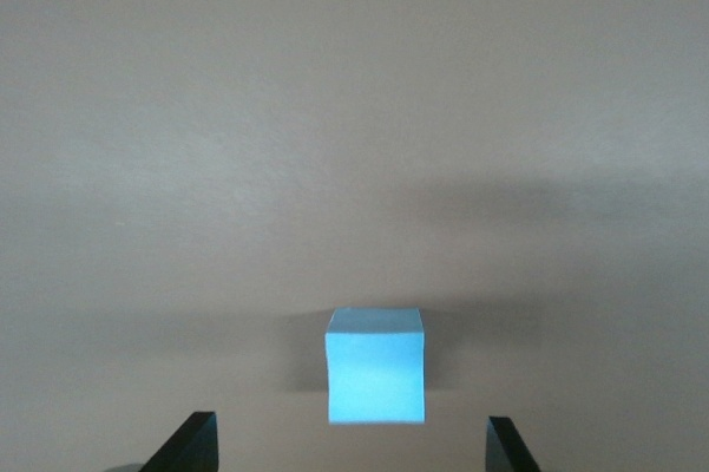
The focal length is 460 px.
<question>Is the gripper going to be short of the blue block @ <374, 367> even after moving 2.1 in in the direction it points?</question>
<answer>Yes.</answer>
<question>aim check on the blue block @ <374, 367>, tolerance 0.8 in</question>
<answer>Yes.</answer>
